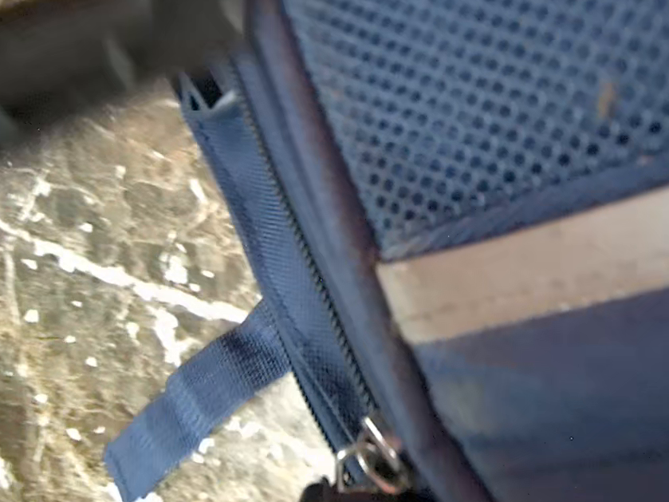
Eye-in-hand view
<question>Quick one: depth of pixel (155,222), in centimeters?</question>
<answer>The camera is 21.4 centimeters from pixel (155,222).</answer>
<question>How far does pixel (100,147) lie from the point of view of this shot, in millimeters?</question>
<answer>That's 228 millimeters.</answer>
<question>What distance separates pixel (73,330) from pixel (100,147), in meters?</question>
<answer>They're about 0.077 meters apart.</answer>
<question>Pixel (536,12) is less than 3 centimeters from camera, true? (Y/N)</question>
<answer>N.</answer>
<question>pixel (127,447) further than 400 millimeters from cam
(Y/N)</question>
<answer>N.</answer>
